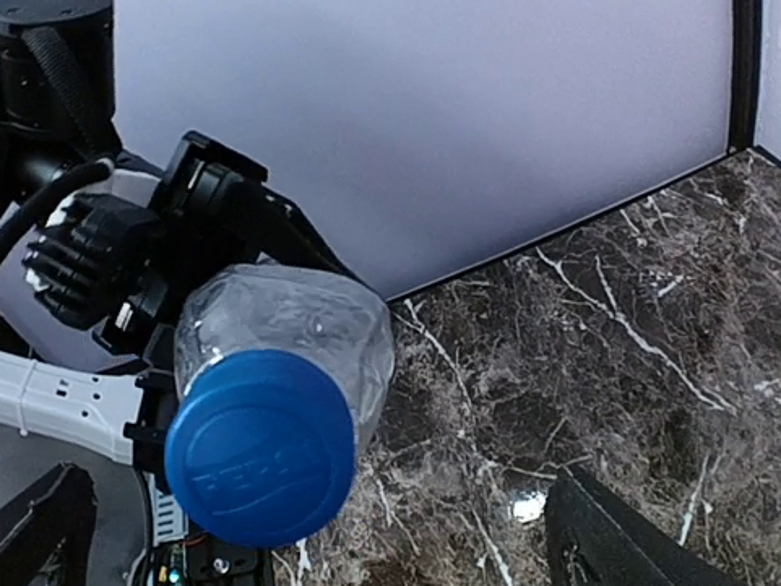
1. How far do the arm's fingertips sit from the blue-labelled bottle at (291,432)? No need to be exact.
Close to 3 centimetres.
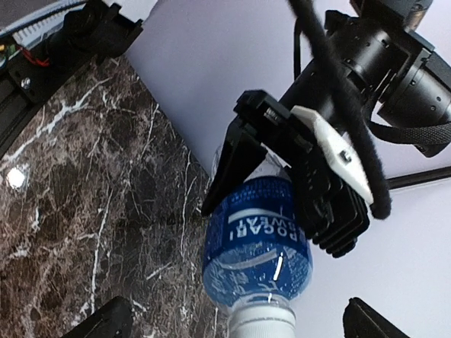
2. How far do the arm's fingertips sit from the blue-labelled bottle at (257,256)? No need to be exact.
Close to 3 centimetres.
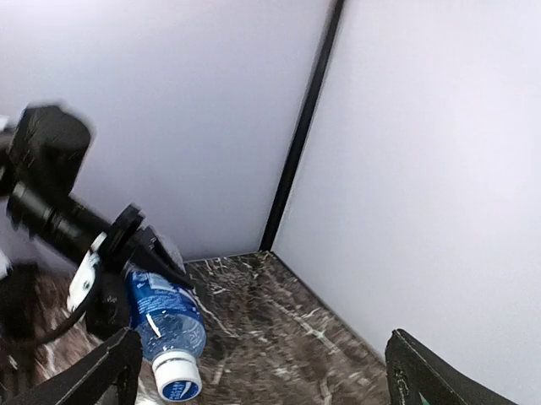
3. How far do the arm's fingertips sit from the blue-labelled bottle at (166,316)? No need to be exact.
Close to 12 centimetres.
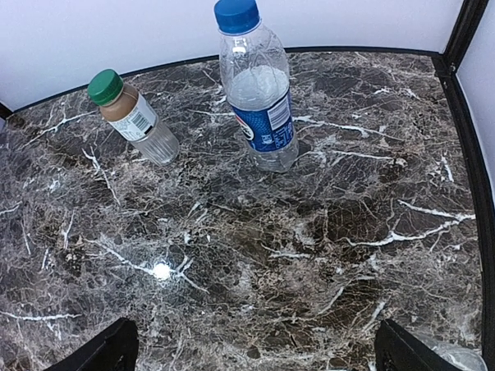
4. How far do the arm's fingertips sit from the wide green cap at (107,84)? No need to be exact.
Close to 28 centimetres.
